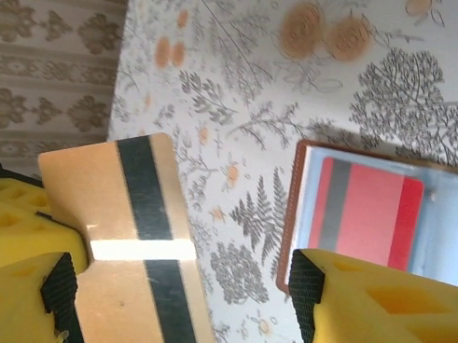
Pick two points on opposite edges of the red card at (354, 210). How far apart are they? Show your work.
Physical size ~ 5.3 cm
Endpoints: (316, 202), (416, 225)
Size in pixels = sqrt((416 - 316)**2 + (225 - 202)**2) = 103 px
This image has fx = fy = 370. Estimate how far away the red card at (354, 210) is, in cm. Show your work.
Depth = focal length * physical size / size in pixels = 370 * 5.3 / 103 = 19.0 cm
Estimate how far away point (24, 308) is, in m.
0.07
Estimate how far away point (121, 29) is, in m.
0.63
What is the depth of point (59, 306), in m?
0.08
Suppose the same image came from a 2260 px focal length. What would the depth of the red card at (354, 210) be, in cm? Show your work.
Depth = focal length * physical size / size in pixels = 2260 * 5.3 / 103 = 116.3 cm
